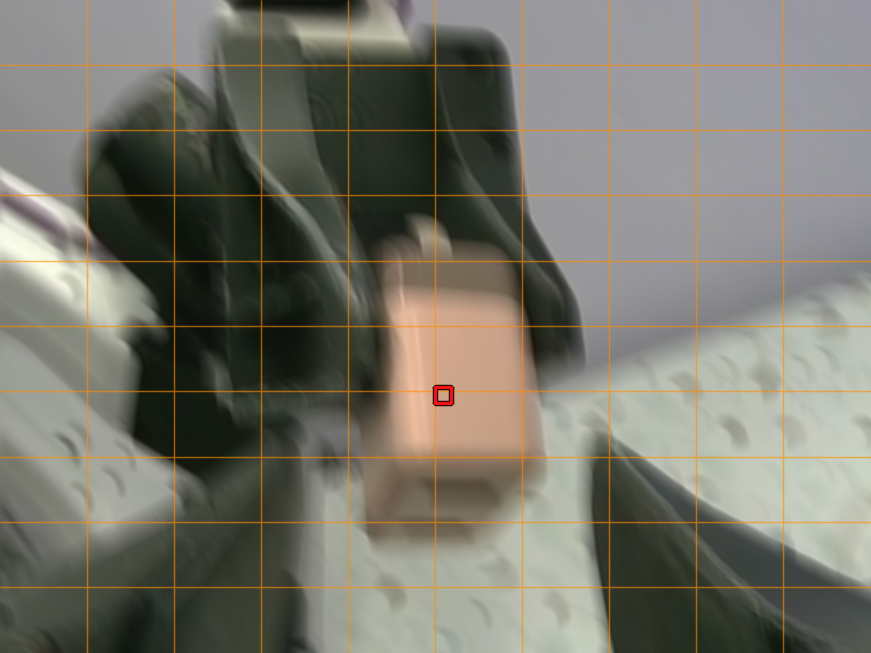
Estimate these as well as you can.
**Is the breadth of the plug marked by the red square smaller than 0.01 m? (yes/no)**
no

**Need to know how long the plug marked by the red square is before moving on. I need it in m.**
0.054

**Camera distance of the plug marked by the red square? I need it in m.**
0.136

